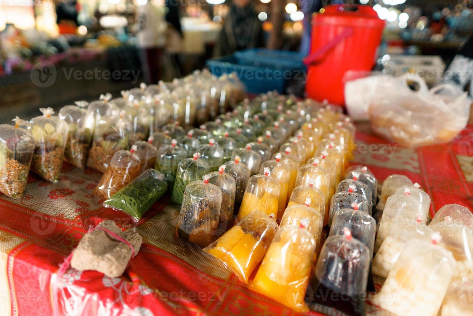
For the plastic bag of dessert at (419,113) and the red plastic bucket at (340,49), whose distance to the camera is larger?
red plastic bucket
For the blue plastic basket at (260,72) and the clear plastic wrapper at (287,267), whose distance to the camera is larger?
blue plastic basket
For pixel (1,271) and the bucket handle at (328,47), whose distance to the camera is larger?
bucket handle at (328,47)
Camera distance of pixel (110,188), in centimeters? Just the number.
90.5
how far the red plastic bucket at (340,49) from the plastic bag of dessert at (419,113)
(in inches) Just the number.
14.7
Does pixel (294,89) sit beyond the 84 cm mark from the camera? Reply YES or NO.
YES
